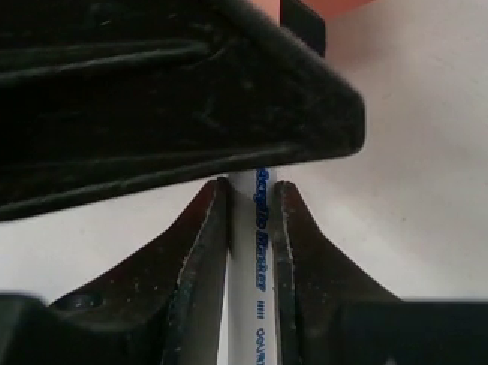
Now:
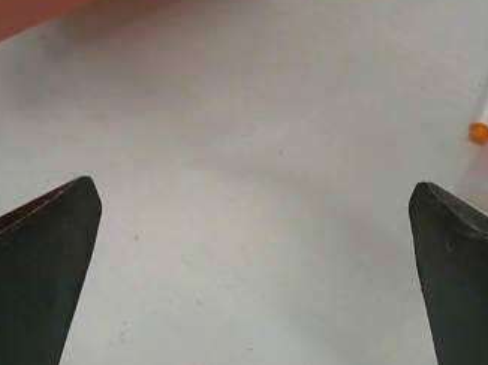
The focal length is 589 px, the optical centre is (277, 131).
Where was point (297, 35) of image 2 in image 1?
[428, 100]
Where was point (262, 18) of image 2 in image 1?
[393, 80]
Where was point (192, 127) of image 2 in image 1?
[315, 184]
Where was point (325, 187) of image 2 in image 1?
[447, 262]
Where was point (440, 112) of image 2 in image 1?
out of view
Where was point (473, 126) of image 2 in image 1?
out of view
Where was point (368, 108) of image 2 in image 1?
out of view
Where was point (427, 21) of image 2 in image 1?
out of view
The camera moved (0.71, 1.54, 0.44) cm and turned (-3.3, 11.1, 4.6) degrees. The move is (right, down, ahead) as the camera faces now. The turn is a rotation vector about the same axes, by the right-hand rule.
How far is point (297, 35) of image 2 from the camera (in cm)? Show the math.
In image 1: (428, 100)
Lens distortion: small
Corrected for the turn = (428, 100) rotated by (3.3, -11.1, -4.6) degrees = (307, 60)
Disparity in y = 60 - 35 = 25 px
Pixels from centre = 60 - 131 = -71 px
Depth = (focal length * move down - pixels from centre * move ahead) / disparity = (589 * 1.54 - (-71) * 0.44) / 25 = (907.06 - (-31.24)) / 25 = 938.3 / 25 = 37.5 cm
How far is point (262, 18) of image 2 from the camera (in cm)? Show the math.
In image 1: (393, 80)
Lens distortion: small
Corrected for the turn = (393, 80) rotated by (3.3, -11.1, -4.6) degrees = (272, 42)
Disparity in y = 42 - 18 = 24 px
Pixels from centre = 42 - 131 = -89 px
Depth = (focal length * move down - pixels from centre * move ahead) / disparity = (589 * 1.54 - (-89) * 0.44) / 24 = (907.06 - (-39.16)) / 24 = 946.22 / 24 = 39.4 cm
